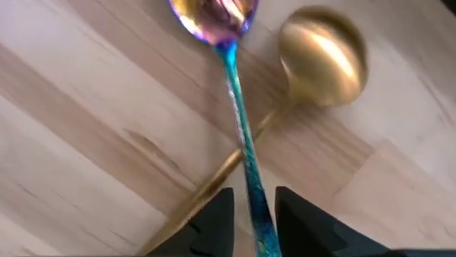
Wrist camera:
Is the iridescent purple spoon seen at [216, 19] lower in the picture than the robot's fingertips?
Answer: no
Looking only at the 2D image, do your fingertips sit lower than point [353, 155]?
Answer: yes
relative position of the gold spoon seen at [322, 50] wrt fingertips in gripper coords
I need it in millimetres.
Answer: 25 mm right, 56 mm up and 15 mm forward
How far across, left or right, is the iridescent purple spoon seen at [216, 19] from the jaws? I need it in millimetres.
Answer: 15 mm left
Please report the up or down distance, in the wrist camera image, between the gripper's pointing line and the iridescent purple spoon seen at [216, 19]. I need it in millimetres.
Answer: 66 mm up
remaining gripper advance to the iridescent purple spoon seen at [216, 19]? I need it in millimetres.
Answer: approximately 20 mm
